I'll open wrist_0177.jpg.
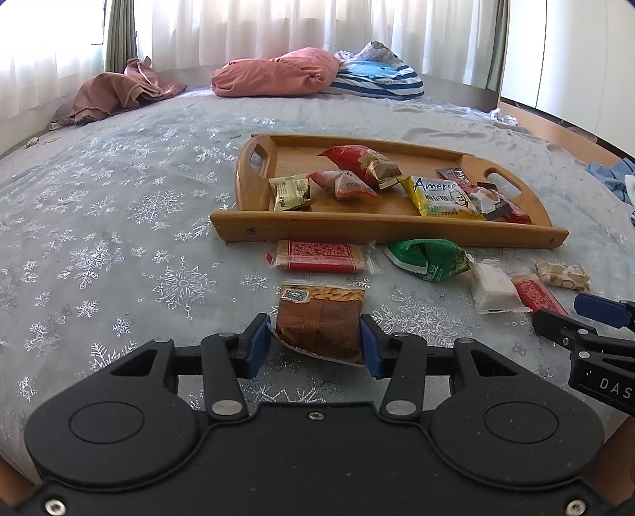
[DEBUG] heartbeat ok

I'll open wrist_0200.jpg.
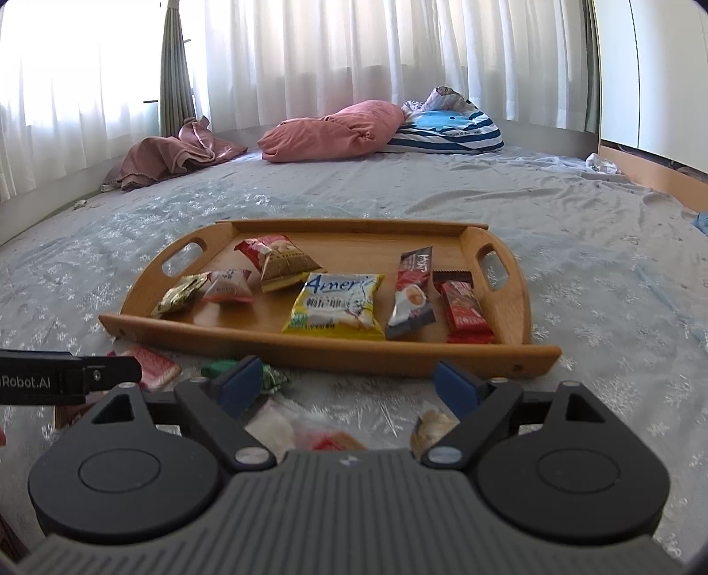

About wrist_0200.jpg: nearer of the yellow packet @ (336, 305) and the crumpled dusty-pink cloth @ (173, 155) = yellow packet
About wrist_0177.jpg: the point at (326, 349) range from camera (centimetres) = 14
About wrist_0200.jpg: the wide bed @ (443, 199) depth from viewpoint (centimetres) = 58
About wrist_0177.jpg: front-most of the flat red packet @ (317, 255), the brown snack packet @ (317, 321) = brown snack packet
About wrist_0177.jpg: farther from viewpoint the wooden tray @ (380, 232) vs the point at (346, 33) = point at (346, 33)
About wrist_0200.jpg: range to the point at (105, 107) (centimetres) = 108
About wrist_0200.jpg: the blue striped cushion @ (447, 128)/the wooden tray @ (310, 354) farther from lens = blue striped cushion
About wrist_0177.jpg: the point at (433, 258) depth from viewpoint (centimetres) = 20
